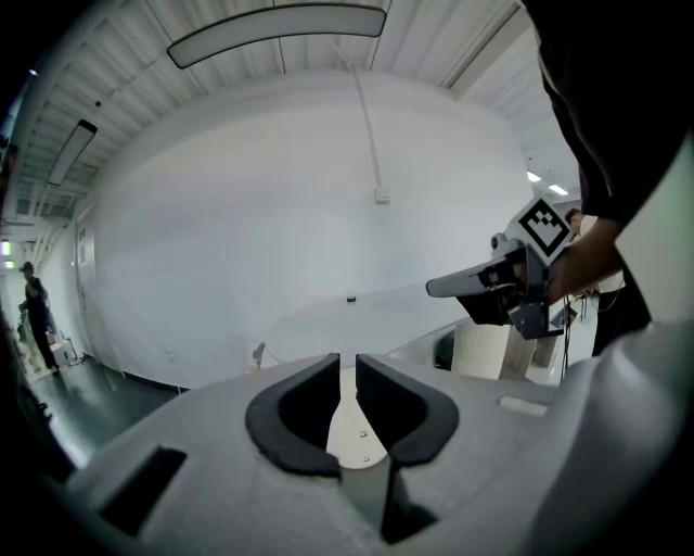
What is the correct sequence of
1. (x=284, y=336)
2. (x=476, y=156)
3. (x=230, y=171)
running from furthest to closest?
(x=476, y=156)
(x=230, y=171)
(x=284, y=336)

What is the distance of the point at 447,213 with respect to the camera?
101.0 centimetres

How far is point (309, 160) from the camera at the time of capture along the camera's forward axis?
87.3 cm

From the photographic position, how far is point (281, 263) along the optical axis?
90.3 centimetres

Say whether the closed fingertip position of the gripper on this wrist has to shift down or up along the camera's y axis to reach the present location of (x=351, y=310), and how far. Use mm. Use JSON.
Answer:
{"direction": "down", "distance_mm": 101}

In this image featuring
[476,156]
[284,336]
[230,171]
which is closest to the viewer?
[284,336]

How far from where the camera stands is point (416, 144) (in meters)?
0.946

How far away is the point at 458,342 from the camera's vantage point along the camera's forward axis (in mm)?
758

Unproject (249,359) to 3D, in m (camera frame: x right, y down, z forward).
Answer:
(-0.560, 0.483, 0.799)

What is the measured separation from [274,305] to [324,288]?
1.040 ft

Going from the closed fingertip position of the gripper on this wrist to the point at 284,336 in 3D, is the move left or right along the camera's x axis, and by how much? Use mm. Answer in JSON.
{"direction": "left", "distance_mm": 222}

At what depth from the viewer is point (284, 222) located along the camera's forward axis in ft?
2.908

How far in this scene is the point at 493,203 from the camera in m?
1.067

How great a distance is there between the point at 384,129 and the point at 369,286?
109.9 cm

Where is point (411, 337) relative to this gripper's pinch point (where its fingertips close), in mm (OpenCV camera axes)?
(171, 118, 314)

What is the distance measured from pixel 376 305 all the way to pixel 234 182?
1108 millimetres

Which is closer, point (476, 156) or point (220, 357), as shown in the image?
point (220, 357)

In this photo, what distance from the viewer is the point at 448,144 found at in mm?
977

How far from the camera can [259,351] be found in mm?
826

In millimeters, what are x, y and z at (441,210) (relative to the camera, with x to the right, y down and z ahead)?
(656, -458, 1003)

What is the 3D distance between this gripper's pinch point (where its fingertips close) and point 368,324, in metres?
0.462

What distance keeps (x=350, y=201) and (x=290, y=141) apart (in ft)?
1.886

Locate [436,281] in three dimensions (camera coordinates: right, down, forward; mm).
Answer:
(109, 7, 186)

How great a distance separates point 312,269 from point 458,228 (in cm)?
105.1

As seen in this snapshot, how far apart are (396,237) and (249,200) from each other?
3.024 ft

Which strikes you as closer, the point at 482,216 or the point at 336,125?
the point at 336,125
